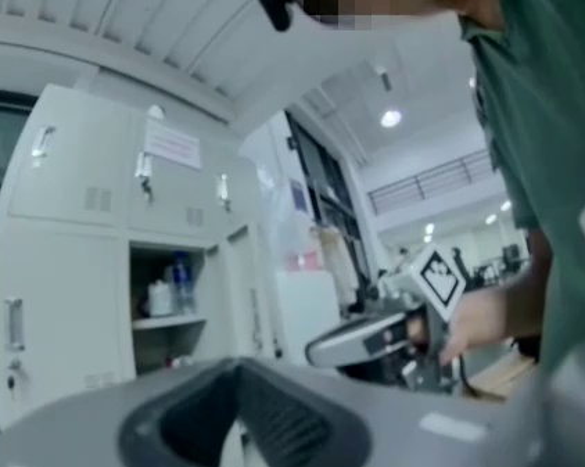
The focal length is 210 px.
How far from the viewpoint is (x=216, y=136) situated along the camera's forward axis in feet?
5.111

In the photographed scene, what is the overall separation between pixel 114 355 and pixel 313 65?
1870 millimetres

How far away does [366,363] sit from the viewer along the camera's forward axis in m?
0.229

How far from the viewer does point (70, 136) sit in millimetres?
324

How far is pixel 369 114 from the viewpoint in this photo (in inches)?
201.04

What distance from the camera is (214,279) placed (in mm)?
582

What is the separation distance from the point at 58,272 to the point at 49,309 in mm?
82

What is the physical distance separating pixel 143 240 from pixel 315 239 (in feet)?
4.354

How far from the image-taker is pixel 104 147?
1.331ft

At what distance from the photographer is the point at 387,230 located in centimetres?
612.6

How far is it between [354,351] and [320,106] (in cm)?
540.2

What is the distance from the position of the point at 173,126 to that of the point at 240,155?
13.28 inches

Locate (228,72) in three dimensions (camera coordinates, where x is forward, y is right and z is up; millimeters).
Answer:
(1428, -437, 1316)

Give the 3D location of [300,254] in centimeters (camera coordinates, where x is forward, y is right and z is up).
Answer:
(124.9, 4.7, -12.2)

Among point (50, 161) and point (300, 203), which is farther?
point (300, 203)

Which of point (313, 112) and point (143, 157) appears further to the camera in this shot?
point (313, 112)

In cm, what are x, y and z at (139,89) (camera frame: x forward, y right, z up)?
(103.7, -96.4, 104.0)

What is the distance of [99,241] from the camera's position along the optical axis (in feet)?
1.126

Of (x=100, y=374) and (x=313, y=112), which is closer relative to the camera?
(x=100, y=374)

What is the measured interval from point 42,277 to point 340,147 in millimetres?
6345

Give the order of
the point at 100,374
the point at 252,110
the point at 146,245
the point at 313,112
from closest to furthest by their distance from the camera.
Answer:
the point at 100,374 → the point at 146,245 → the point at 252,110 → the point at 313,112

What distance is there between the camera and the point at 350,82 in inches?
163.39

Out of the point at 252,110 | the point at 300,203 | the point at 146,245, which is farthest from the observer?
the point at 300,203
